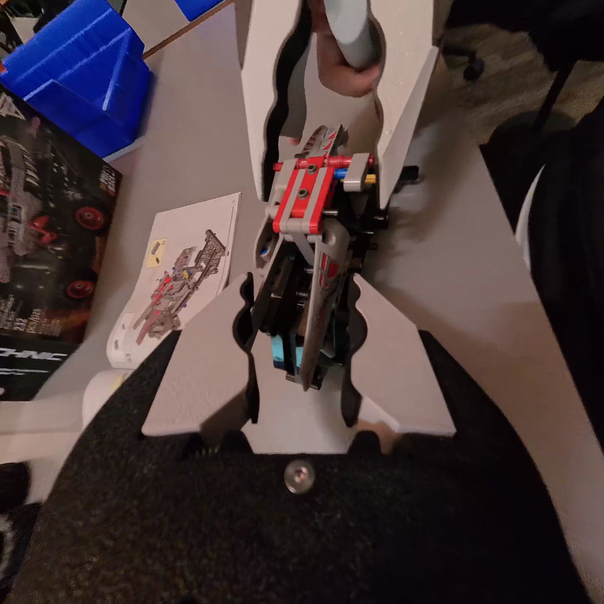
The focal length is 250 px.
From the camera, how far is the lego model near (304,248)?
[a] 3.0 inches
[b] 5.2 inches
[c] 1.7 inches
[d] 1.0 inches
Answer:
b
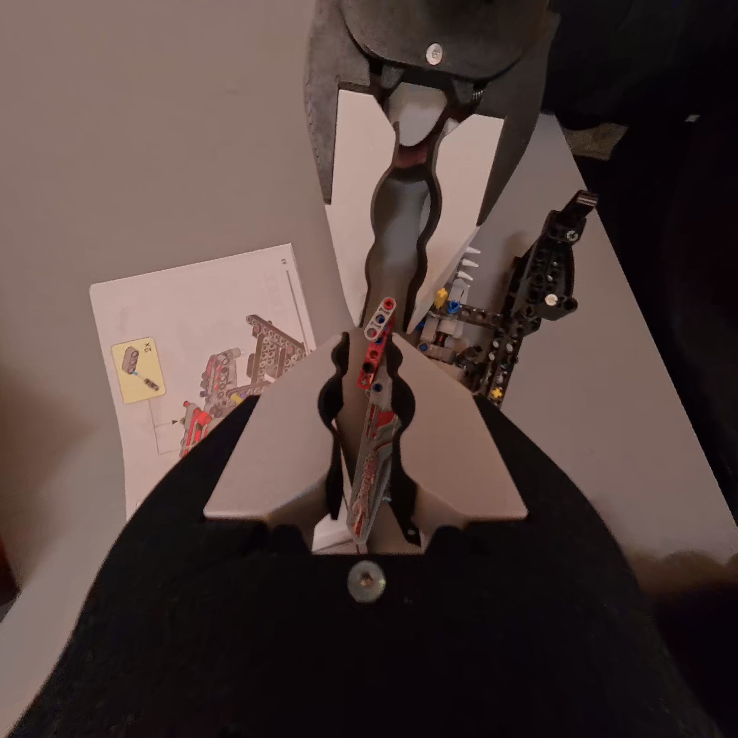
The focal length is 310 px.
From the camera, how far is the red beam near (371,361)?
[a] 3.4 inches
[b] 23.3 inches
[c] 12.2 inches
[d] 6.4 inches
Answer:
d
